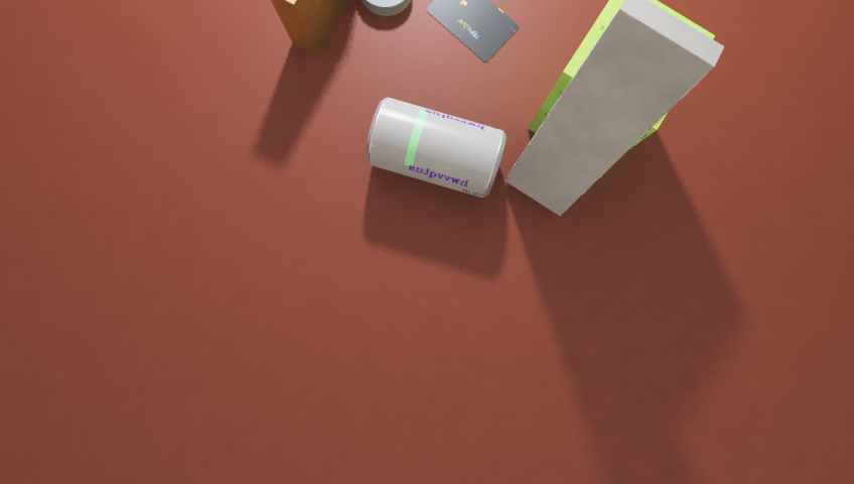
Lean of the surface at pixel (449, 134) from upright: 78°
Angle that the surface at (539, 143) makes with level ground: 73°
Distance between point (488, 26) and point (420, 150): 17.8 centimetres
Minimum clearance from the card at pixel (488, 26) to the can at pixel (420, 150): 8.4 centimetres
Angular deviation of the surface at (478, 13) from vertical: 90°
